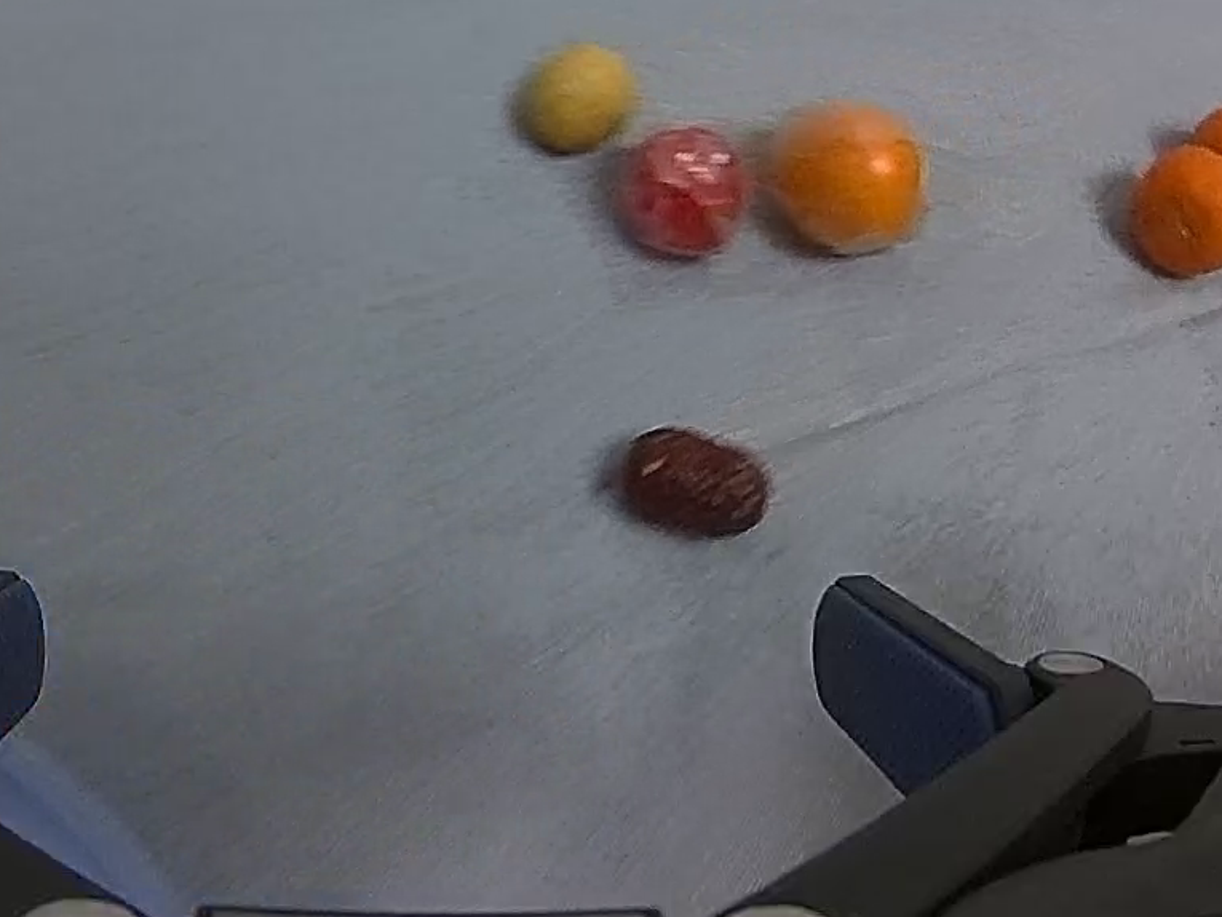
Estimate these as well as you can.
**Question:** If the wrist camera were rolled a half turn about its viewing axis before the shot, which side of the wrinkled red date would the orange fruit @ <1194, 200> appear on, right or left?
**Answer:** Left.

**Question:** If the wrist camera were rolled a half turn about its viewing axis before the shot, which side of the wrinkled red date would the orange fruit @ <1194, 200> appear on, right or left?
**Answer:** Left.

